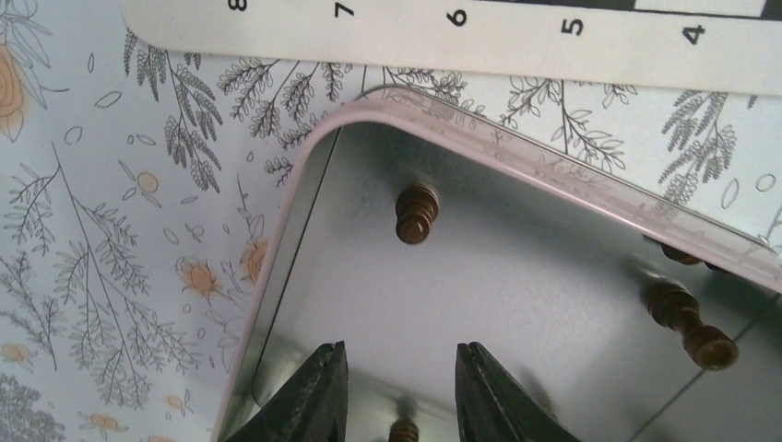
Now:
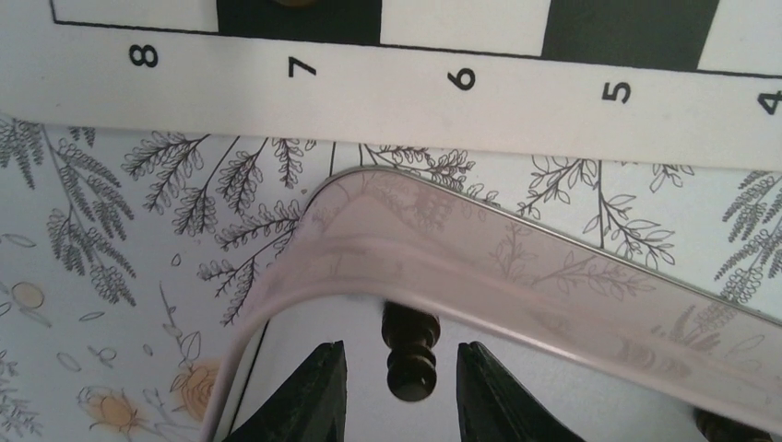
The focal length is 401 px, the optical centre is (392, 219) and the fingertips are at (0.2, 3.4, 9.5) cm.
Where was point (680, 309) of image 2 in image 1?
[633, 205]
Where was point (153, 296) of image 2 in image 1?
[232, 185]
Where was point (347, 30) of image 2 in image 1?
out of view
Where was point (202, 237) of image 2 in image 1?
[269, 139]
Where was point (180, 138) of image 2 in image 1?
[258, 63]
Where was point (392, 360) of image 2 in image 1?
[401, 217]
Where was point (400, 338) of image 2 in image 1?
[408, 205]
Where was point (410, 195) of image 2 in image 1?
[420, 105]
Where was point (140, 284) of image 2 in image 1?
[224, 175]
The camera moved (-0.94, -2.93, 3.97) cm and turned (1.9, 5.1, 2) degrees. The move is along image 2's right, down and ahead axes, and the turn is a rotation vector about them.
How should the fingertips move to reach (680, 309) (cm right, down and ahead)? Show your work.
In image 1: (633, 205)
Lens distortion: small
With the camera's turn undone = (633, 205) rotated by (-1.9, -5.1, -2) degrees = (586, 211)
Disparity in y = 211 − 309 = -98 px
Pixels from centre = 211 − 219 = -8 px
Depth = (focal length × move down − pixels from centre × move ahead) / disparity = (401 × (-2.93) − (-8) × 3.97) / (-98) = (-1174.93 − (-31.76)) / (-98) = -1143.17 / (-98) = 11.7 cm
Right of the camera = (x − centre x) × depth / focal length = (680 − 392) × 11.7 / 401 = 8.4 cm
Down from the camera = (y − centre y) × depth / focal length = (309 − 219) × 11.7 / 401 = 2.6 cm
From the fingertips = (right, down, depth) − fingertips = (8.4, 2.6, 11.7) − (0.2, 3.4, 9.5) = (8.2, -0.8, 2.2) cm
Between the fingers? no
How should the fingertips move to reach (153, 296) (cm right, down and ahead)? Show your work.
In image 1: (232, 185)
Lens distortion: small
With the camera's turn undone = (232, 185) rotated by (-1.9, -5.1, -2) degrees = (188, 204)
Disparity in y = 204 − 296 = -92 px
Pixels from centre = 204 − 219 = -15 px
Depth = (focal length × move down − pixels from centre × move ahead) / disparity = (401 × (-2.93) − (-15) × 3.97) / (-92) = (-1174.93 − (-59.55)) / (-92) = -1115.38 / (-92) = 12.1 cm
Right of the camera = (x − centre x) × depth / focal length = (153 − 392) × 12.1 / 401 = -7.2 cm
Down from the camera = (y − centre y) × depth / focal length = (296 − 219) × 12.1 / 401 = 2.3 cm
From the fingertips = (right, down, depth) − fingertips = (-7.2, 2.3, 12.1) − (0.2, 3.4, 9.5) = (-7.4, -1.1, 2.6) cm
Between the fingers? no
